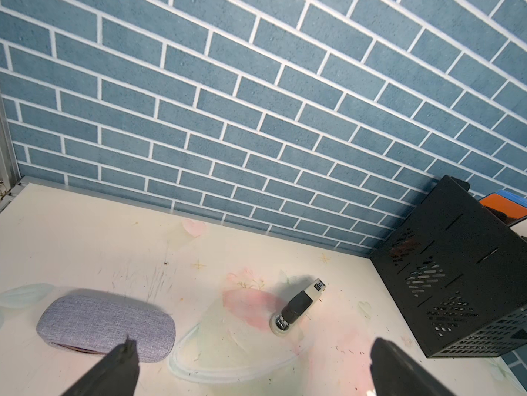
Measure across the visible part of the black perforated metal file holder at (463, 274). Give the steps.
Physical size ≈ 27.3 cm
Edge pixels: (416, 339), (514, 232)
Size in the image = √((514 − 416)² + (339 − 232)²) = 145 px
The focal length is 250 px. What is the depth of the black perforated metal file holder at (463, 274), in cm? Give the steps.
Depth = focal length × physical size / size in the image = 250 × 27.3 / 145 = 47.1 cm
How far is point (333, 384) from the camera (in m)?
0.409
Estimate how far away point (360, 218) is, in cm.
63.6
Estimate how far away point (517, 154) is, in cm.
55.6
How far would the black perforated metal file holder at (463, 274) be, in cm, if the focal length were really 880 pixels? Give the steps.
Depth = focal length × physical size / size in the image = 880 × 27.3 / 145 = 165.7 cm
